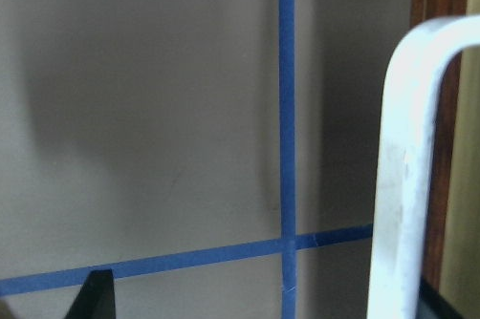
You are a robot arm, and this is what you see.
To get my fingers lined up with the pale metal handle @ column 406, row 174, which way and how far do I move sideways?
4.7 cm to the right to line up with the pale metal handle @ column 406, row 174.
